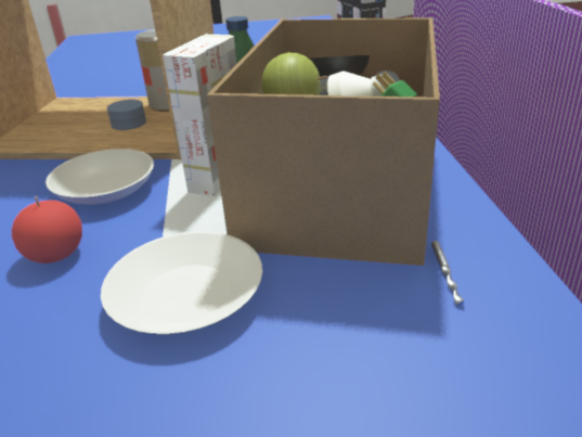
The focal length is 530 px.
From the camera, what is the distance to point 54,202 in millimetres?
551

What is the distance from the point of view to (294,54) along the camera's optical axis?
1.755ft

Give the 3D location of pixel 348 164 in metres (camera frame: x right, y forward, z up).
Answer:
(0.052, 0.477, 0.049)

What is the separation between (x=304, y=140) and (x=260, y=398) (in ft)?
0.72

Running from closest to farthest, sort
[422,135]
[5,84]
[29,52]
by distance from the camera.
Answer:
[422,135], [5,84], [29,52]

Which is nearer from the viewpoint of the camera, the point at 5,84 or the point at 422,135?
the point at 422,135

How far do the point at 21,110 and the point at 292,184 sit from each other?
1.977 feet

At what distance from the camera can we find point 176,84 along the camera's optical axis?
23.28 inches

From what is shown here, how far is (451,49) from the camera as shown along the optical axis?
1.31m

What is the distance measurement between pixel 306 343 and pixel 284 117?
194 mm

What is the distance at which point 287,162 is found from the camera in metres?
0.49

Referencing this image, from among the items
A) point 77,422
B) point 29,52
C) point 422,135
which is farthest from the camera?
point 29,52

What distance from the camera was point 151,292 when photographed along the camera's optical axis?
506 mm

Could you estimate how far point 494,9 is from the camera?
1.07m

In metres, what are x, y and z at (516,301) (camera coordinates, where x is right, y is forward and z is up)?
(0.201, 0.472, -0.074)

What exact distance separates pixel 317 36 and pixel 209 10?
237mm

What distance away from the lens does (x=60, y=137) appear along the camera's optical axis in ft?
2.69

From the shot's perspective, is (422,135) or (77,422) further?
(422,135)

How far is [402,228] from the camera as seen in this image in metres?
0.50

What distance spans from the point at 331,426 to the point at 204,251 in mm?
233

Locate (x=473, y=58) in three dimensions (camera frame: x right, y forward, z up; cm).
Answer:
(41.3, 119.1, 36.4)

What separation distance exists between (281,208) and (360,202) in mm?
78

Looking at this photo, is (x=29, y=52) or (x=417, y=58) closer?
(x=417, y=58)
